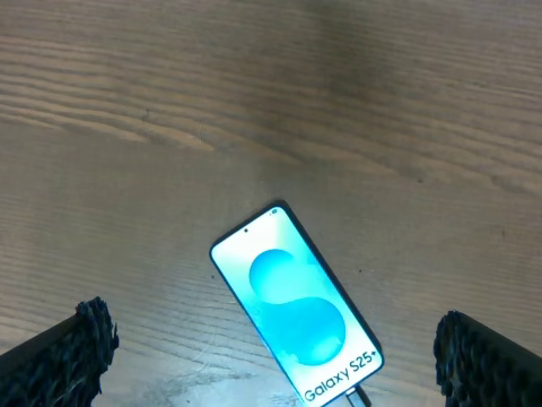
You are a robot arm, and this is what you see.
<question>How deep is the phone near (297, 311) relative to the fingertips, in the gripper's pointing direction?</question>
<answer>6.2 inches</answer>
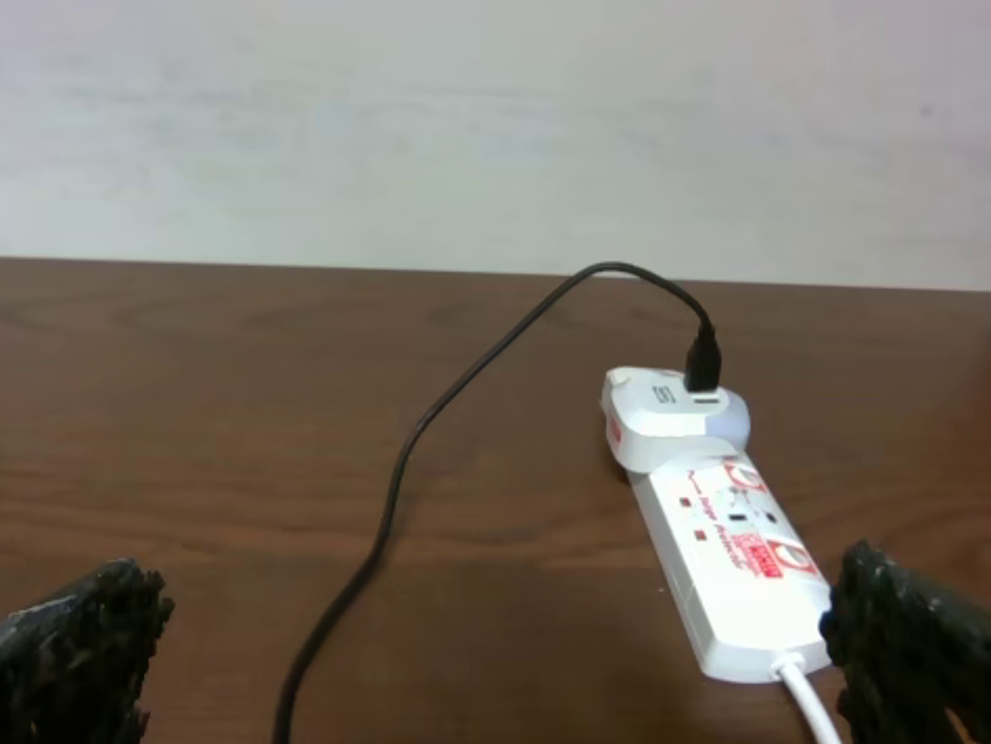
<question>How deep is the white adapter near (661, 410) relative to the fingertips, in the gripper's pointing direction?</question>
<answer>9.1 inches</answer>
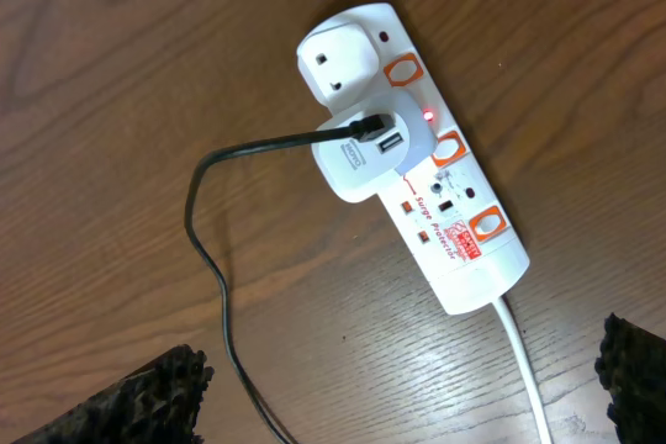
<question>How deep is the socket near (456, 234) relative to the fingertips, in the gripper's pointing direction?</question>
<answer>6.3 inches</answer>
